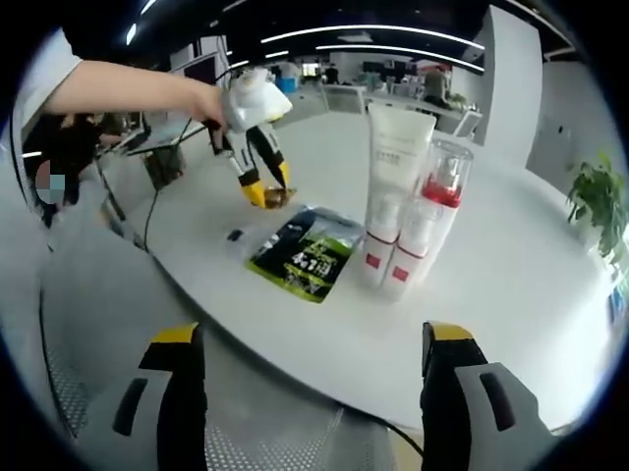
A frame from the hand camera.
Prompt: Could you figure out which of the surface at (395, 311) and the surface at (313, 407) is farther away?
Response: surface at (395, 311)

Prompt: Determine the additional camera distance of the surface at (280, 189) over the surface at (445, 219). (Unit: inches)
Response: 7.7

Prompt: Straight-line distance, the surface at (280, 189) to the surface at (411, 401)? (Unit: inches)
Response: 14.0

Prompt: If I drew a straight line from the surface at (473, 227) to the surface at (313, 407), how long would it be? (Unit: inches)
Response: 15.0

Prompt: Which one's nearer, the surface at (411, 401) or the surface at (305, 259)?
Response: surface at (411, 401)

